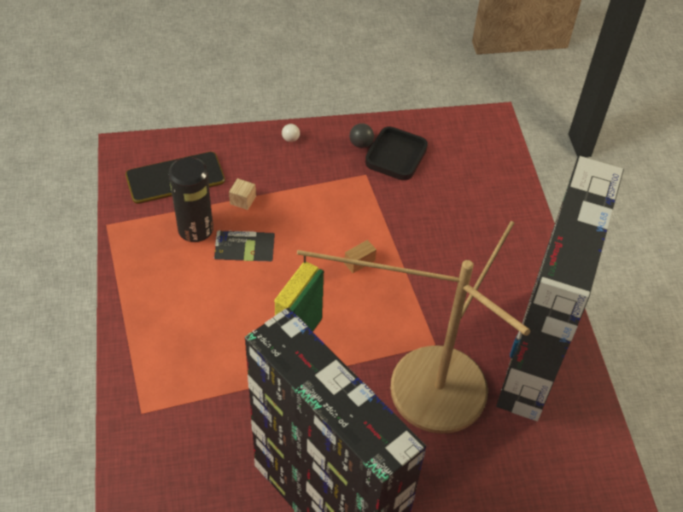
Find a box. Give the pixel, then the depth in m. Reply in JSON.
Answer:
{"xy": [562, 286], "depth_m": 1.048}

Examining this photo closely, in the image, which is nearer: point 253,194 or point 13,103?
point 253,194

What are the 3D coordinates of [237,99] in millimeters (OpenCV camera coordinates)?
(-296, -447, 2759)

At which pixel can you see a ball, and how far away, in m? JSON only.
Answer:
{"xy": [290, 132], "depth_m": 1.536}

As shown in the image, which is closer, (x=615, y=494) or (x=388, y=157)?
(x=615, y=494)

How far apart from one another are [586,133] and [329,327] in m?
1.48

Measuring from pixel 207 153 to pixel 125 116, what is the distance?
1.26 meters

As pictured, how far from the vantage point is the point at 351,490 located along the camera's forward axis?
96.8cm

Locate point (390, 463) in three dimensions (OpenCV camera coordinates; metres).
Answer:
(0.046, 0.193, 0.897)

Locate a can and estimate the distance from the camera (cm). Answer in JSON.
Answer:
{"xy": [191, 199], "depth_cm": 134.4}

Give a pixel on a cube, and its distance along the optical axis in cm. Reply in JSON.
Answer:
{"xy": [242, 194], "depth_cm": 144.7}

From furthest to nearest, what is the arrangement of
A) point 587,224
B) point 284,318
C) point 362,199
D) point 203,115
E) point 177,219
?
point 203,115 → point 362,199 → point 177,219 → point 587,224 → point 284,318

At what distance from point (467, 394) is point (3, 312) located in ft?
4.62

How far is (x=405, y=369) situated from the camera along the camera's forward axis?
4.241ft

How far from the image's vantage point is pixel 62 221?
8.094ft

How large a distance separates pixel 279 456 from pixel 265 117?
1735mm

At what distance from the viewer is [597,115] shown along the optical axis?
2.54 m

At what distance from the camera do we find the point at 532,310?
3.589 ft

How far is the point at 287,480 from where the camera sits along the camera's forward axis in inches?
44.68

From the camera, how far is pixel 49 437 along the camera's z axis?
82.76 inches

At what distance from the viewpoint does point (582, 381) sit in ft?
4.29
